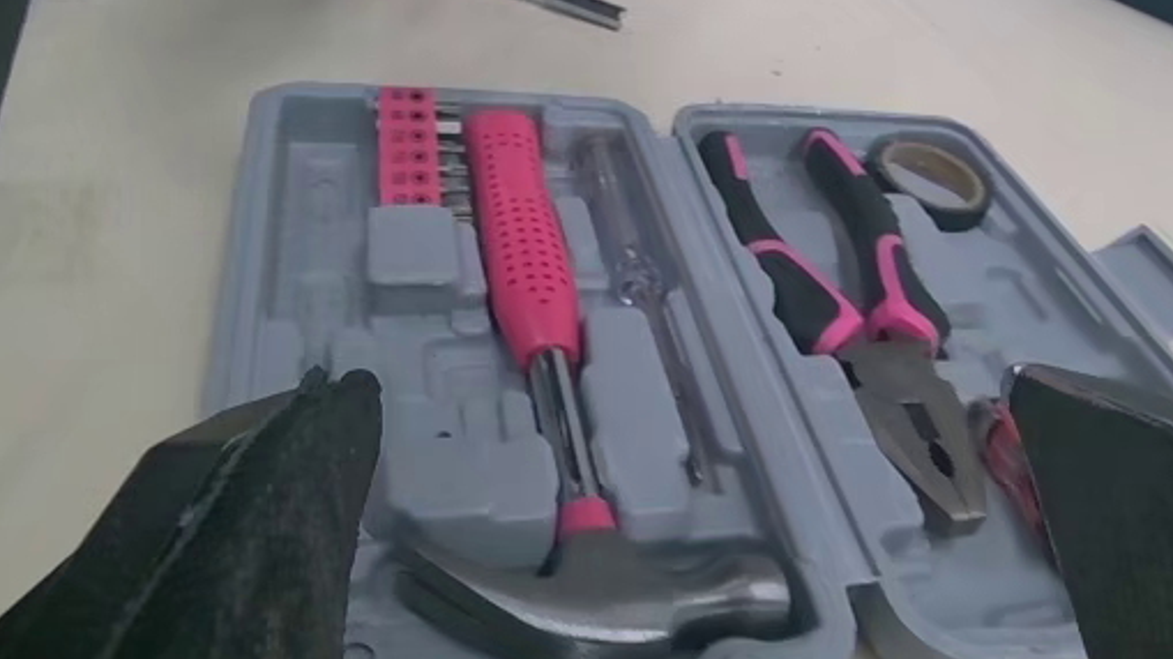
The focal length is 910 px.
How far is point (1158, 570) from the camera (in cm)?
7.3
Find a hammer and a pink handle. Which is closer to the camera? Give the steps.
Hammer: pixel (602, 609), depth ≈ 16.6 cm
Pink handle: pixel (531, 282), depth ≈ 22.5 cm
Compare the depths: 16.6 < 22.5
Answer: hammer
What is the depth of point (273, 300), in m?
0.216
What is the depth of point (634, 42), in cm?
37.5
